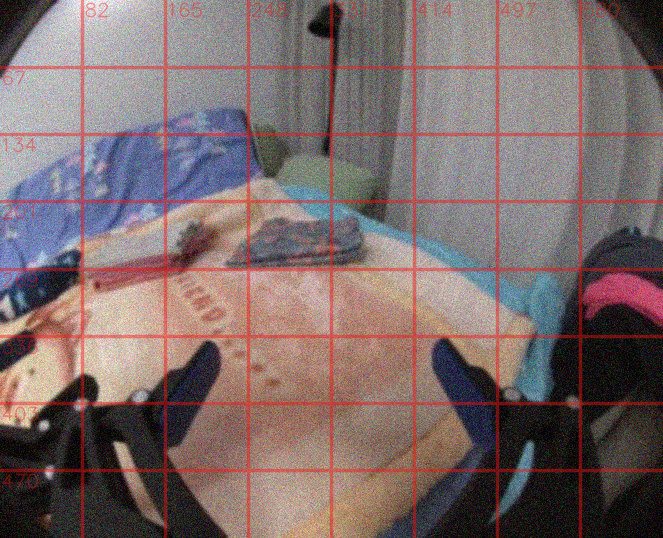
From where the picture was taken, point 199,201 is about 63.7 cm away.
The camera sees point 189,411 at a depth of 6.6 cm.
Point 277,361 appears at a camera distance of 22.3 cm.
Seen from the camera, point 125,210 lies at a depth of 78.9 cm.
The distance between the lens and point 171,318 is 26.7 cm.
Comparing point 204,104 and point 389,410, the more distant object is point 204,104.
